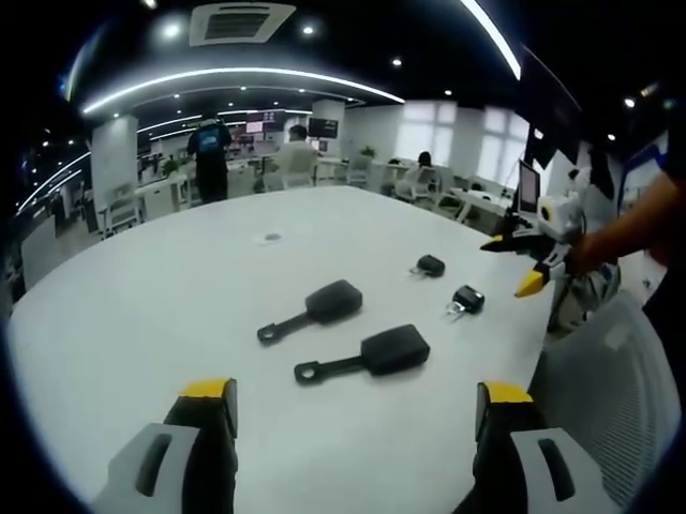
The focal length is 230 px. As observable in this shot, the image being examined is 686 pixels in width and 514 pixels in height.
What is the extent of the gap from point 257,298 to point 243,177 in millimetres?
3123

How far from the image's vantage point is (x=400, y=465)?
0.154 meters

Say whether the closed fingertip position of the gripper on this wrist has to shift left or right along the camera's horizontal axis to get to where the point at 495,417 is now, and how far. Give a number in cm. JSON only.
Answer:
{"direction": "right", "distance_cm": 5.3}

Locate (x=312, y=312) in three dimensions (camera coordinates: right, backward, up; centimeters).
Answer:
(-5.6, -30.7, -4.6)

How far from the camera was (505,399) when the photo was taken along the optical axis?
2.93 inches

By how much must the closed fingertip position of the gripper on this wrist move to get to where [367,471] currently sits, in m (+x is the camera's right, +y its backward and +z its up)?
(0.009, -0.033, -0.113)

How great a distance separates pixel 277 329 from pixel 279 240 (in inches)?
11.70

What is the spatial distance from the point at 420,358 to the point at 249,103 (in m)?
6.637

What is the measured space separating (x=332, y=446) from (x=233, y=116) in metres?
6.669

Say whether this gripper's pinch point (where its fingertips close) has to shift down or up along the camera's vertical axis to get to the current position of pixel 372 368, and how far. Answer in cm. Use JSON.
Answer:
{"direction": "down", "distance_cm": 4.3}

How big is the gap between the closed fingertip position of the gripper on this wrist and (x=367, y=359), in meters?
0.133

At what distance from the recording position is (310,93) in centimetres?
444.4

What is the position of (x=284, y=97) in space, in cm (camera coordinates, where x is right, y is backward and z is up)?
(-178.7, -437.4, 471.1)

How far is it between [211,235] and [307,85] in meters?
5.538

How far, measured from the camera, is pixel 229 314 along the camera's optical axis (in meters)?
0.298

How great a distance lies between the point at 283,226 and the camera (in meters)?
0.606

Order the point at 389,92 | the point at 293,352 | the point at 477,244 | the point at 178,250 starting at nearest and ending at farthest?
the point at 293,352 → the point at 178,250 → the point at 477,244 → the point at 389,92

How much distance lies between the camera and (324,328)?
0.989 feet

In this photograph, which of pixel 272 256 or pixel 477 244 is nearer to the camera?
pixel 272 256

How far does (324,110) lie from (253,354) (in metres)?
6.707

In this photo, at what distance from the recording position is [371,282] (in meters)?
0.412

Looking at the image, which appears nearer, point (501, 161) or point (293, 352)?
point (293, 352)

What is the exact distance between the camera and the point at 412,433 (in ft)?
0.604

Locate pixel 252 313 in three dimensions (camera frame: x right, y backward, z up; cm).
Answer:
(-14.7, -30.8, -5.1)

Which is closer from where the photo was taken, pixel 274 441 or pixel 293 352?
pixel 274 441

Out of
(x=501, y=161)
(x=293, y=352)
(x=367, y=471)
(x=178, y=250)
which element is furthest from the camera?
(x=501, y=161)

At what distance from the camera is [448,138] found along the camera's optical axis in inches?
155.33
